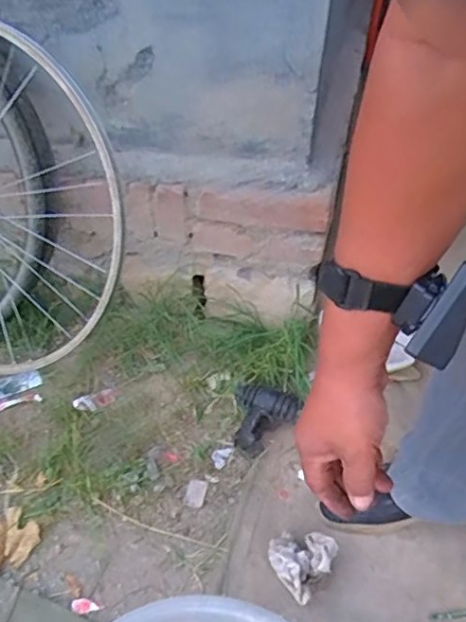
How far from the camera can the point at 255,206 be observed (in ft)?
3.40

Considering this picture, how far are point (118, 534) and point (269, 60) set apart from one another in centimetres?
73.8

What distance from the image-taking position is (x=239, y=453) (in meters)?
0.93

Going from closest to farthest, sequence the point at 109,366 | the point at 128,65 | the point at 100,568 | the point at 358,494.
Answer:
the point at 358,494 → the point at 100,568 → the point at 128,65 → the point at 109,366

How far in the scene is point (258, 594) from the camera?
2.483 feet

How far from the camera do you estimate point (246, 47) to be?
0.94 metres

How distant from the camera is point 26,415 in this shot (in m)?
1.03

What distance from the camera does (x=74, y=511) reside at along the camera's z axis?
33.34 inches

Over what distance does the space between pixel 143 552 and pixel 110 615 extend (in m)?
0.10

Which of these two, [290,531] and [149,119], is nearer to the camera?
[290,531]

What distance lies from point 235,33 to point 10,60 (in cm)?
32.8

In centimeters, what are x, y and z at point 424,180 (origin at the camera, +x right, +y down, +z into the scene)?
(11.0, -7.3, 36.6)

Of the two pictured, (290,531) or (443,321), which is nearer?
(443,321)

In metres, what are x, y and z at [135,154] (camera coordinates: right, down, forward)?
(-0.173, -0.267, 1.074)

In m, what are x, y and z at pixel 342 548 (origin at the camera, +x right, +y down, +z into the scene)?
(0.156, 0.340, 0.805)

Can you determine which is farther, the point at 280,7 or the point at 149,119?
the point at 149,119

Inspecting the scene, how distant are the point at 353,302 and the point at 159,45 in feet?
2.28

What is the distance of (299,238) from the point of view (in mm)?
1061

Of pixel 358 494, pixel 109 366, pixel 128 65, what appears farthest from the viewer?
pixel 109 366

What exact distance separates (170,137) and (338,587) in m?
0.78

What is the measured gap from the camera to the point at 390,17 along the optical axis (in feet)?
1.14

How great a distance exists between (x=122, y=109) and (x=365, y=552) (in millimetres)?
805

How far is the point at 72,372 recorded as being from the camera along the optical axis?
1.10 metres
